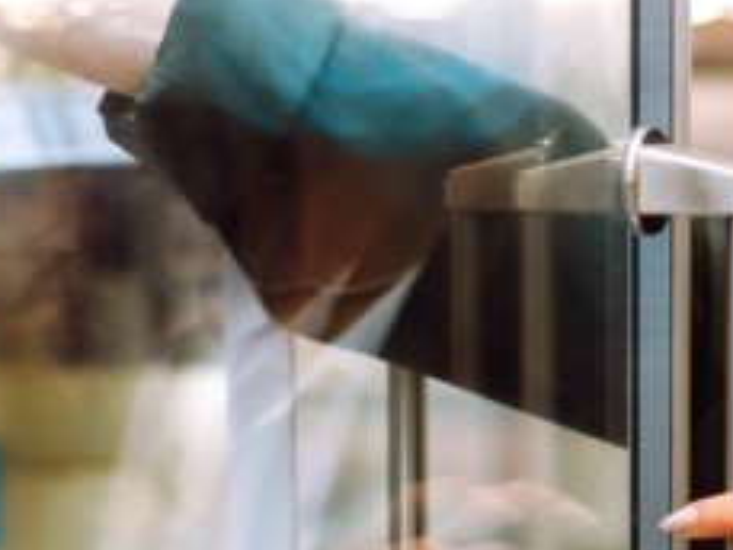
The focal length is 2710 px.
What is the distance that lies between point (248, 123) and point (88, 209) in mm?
143

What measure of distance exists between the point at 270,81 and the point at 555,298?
279 mm

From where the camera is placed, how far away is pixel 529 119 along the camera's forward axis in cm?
111

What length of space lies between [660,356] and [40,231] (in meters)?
0.59

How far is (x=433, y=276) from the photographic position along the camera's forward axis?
3.40ft

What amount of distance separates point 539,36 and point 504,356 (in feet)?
0.44

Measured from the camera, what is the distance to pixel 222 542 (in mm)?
854

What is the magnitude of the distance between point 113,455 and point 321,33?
0.21 m

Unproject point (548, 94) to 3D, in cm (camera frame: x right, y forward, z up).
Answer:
(8, 113, 8)

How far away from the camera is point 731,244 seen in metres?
1.21

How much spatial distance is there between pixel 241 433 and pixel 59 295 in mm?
153

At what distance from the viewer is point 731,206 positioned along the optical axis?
119 centimetres

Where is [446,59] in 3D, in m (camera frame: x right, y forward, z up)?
(0.03, 1.02, 0.08)

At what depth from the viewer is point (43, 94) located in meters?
0.74

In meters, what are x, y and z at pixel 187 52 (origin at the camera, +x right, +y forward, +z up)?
(-0.05, 0.84, 0.07)

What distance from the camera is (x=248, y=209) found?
2.89 ft

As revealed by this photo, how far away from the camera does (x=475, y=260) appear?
3.49 feet

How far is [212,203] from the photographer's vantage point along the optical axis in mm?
850
